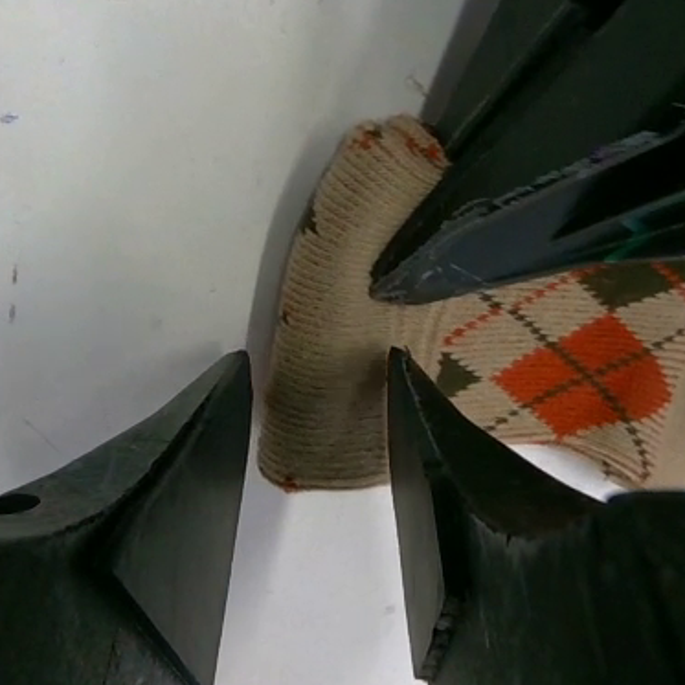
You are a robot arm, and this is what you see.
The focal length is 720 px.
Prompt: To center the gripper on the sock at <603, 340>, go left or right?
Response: right

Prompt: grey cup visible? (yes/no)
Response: no

